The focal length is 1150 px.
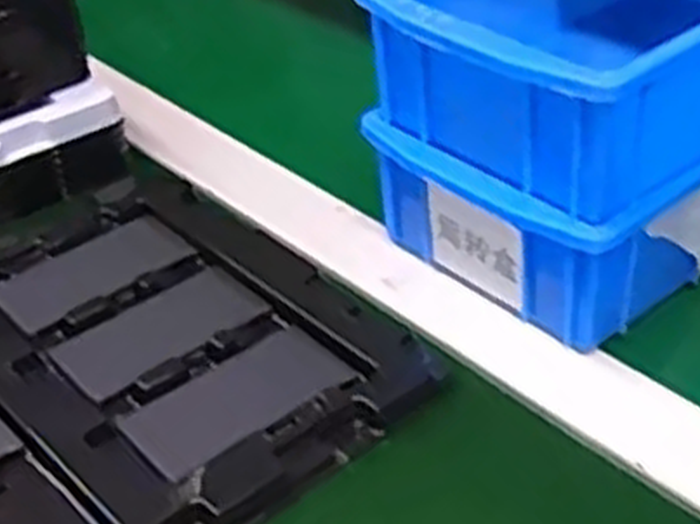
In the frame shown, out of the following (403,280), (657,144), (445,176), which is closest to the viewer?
(657,144)

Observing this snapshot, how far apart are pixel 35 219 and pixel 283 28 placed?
0.378 m

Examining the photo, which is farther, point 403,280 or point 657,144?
point 403,280

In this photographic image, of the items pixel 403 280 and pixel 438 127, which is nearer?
pixel 438 127

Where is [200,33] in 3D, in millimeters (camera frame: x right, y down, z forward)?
(-115, -174, 889)

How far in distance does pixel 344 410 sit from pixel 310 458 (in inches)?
1.02

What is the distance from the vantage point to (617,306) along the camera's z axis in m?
0.459

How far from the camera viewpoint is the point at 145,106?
0.603 meters

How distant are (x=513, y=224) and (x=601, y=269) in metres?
0.039

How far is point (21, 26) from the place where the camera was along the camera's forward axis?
57.0 cm

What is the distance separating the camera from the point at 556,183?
432 mm

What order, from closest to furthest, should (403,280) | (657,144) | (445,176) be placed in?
(657,144)
(445,176)
(403,280)

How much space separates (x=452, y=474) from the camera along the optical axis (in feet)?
1.366

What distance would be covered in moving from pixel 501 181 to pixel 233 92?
50.2 cm

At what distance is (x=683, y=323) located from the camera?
1.676 feet

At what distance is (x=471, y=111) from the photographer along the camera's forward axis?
45.3cm

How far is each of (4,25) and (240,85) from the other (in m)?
0.365

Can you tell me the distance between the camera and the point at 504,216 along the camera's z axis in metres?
0.459

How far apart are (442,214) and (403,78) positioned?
6.3cm

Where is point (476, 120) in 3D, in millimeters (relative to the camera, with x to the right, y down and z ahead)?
(49, -55, 454)

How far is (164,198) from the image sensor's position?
60.0cm

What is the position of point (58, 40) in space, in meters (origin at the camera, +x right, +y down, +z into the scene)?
(-0.147, -0.111, 0.581)
